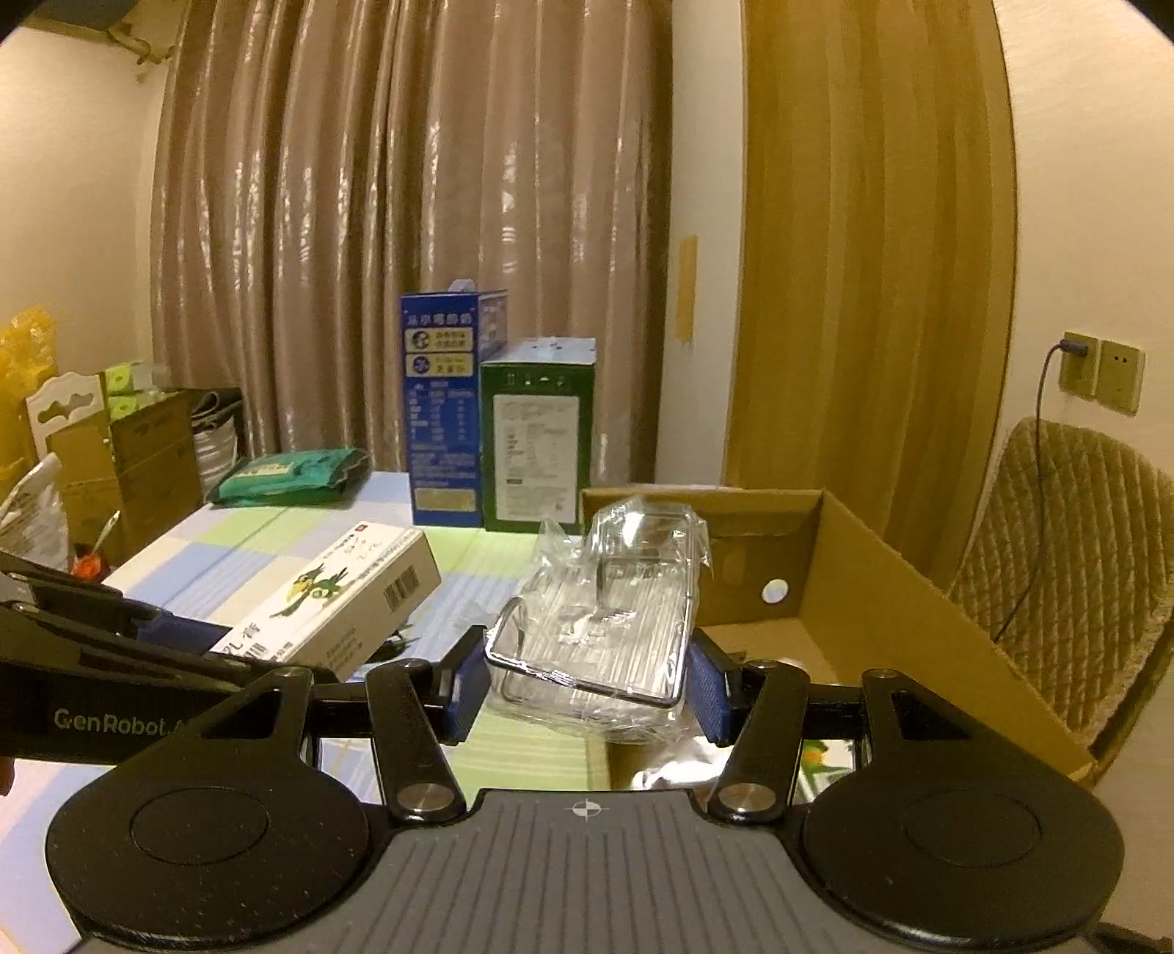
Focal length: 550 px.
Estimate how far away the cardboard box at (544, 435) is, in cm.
61.1
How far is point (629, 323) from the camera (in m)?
1.46
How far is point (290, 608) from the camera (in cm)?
17.8
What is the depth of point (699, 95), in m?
0.89
